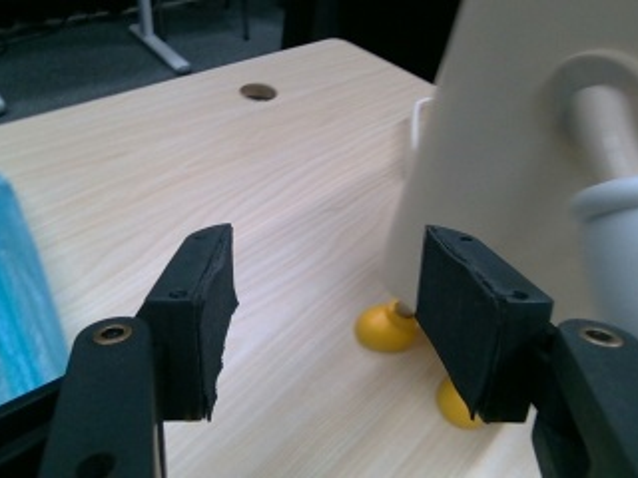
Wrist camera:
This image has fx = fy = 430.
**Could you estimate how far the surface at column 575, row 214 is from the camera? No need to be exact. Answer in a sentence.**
The surface at column 575, row 214 sits about 127 millimeters away.

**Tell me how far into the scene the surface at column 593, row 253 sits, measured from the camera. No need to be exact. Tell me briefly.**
Maybe 123 millimeters.

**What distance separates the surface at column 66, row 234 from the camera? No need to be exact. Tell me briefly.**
About 350 millimeters from the camera.

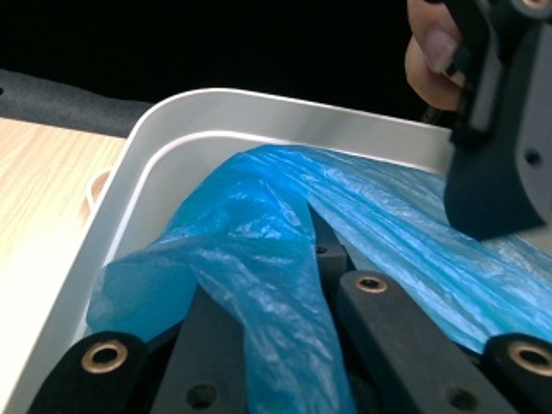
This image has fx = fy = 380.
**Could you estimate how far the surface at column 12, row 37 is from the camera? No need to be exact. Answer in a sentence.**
The surface at column 12, row 37 sits about 1242 millimeters away.

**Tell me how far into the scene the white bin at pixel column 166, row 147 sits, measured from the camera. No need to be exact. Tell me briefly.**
Maybe 160 millimeters.

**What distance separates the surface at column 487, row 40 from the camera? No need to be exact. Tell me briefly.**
About 84 millimeters from the camera.

